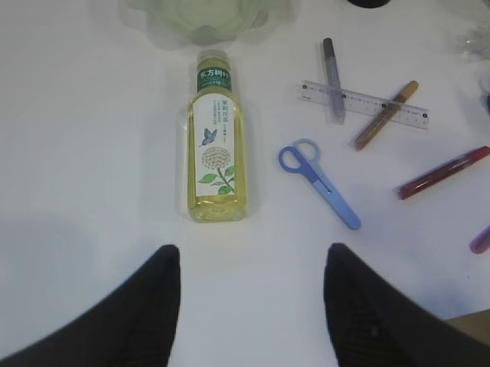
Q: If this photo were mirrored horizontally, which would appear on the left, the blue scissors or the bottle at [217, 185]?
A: The blue scissors
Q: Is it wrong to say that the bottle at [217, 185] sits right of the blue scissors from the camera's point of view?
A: Yes
